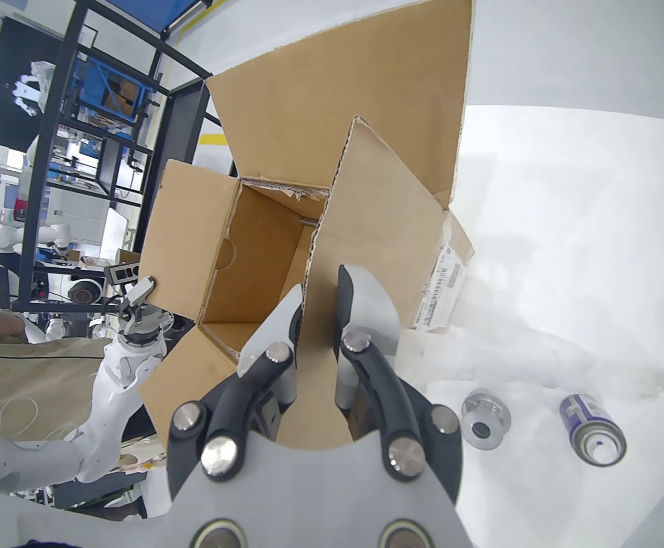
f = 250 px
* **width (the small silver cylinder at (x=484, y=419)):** 0.066 m
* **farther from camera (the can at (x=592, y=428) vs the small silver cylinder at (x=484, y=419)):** The small silver cylinder
